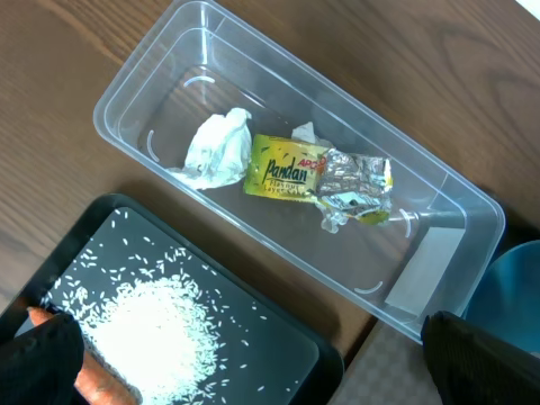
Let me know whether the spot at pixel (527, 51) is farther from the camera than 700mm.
No.

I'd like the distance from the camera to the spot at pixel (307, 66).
About 283mm.

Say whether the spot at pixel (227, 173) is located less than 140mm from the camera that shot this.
No.

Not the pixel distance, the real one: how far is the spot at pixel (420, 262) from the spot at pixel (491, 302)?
About 110mm.

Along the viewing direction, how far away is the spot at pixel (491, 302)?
About 407mm.

